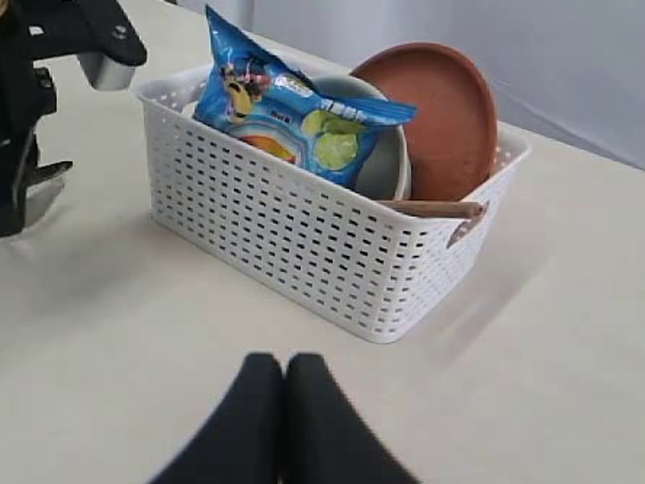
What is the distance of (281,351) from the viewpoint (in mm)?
400

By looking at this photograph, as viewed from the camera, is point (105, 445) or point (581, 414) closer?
point (105, 445)

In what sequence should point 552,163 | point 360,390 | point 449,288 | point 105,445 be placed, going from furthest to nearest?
point 552,163 → point 449,288 → point 360,390 → point 105,445

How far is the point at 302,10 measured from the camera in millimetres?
1067

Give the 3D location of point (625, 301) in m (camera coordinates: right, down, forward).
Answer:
(0.196, 0.039, 0.489)

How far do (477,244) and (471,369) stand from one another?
0.092 m

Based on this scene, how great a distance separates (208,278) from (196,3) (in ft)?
2.697

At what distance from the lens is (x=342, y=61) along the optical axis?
1.082m

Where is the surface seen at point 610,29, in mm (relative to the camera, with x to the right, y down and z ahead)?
(332, -247, 863)

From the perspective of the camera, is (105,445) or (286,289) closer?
(105,445)

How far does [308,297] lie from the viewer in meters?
0.427

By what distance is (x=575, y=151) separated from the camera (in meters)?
0.680

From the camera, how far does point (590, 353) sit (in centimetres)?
43.9

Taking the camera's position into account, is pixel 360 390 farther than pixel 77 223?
No

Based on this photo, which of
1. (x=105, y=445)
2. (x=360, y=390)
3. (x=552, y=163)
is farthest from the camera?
(x=552, y=163)

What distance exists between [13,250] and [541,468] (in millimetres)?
326

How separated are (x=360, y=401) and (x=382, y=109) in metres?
0.154

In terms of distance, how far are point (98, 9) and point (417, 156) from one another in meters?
0.205

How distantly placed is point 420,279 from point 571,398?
0.344 feet

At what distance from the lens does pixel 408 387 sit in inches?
15.41

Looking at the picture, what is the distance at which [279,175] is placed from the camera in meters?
0.390

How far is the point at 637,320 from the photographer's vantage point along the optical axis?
474 mm

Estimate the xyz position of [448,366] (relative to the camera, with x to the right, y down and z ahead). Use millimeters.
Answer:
(70, 70, 409)
